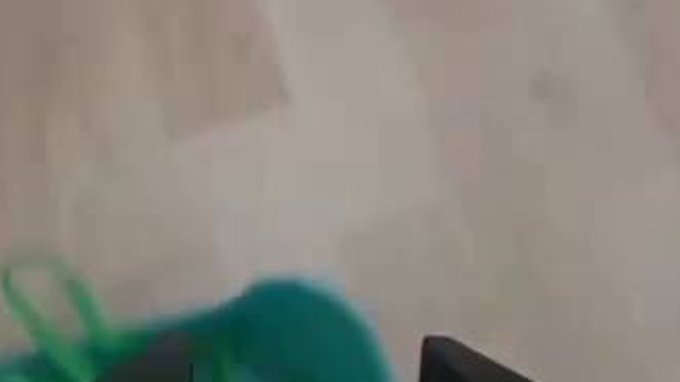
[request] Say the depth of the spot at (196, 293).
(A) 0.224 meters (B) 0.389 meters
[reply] A
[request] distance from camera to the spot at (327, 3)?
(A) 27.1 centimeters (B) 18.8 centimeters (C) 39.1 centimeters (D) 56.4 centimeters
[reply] A
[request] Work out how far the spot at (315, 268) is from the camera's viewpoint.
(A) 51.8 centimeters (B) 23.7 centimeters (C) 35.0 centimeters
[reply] B
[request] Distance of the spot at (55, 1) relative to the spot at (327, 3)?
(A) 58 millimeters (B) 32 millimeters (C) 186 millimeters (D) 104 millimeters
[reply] D
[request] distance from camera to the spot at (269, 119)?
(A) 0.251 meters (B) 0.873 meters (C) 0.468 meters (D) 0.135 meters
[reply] A
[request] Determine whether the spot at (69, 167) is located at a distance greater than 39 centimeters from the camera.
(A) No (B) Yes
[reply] A
